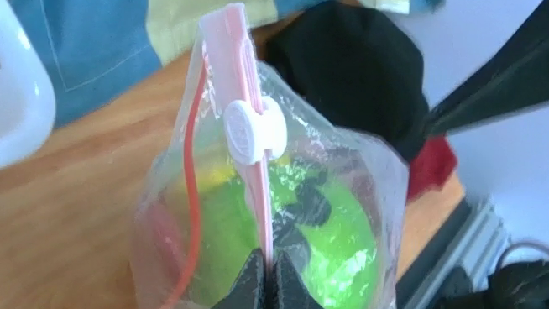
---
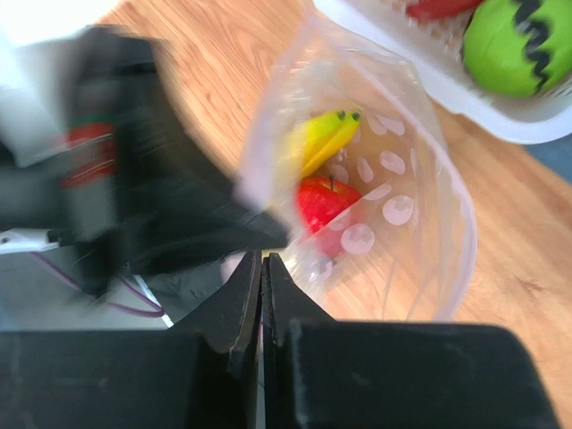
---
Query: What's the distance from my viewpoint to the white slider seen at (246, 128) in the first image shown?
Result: It's 5.2 inches away.
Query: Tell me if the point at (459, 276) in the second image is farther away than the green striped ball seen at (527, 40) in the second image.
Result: Yep
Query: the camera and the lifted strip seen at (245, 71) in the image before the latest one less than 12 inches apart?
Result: Yep
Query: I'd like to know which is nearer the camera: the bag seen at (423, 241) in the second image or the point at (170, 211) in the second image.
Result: It looks like the point at (170, 211) in the second image is nearer.
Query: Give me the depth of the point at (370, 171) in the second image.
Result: I'd say 15.8 inches.
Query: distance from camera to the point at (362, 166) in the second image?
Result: Looks like 15.9 inches.
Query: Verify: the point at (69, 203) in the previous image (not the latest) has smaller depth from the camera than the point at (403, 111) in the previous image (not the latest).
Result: Yep
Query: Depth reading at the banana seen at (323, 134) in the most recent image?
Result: Around 13.9 inches.
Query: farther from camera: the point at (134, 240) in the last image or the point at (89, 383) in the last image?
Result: The point at (134, 240) in the last image, by depth.
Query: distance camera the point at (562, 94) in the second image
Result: Approximately 10.6 inches.
